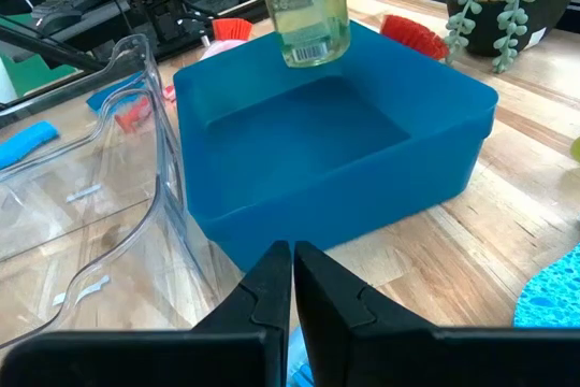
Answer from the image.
Compared with the soap bottle, is the blue sponge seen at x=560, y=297 on the right or the left in the picture?
=> Right.
Compared with the blue sponge, is the soap bottle down or up in the picture?
=> Up.
To end up at the blue sponge, does the soap bottle have to move farther from the camera or closer to it?
=> Closer.
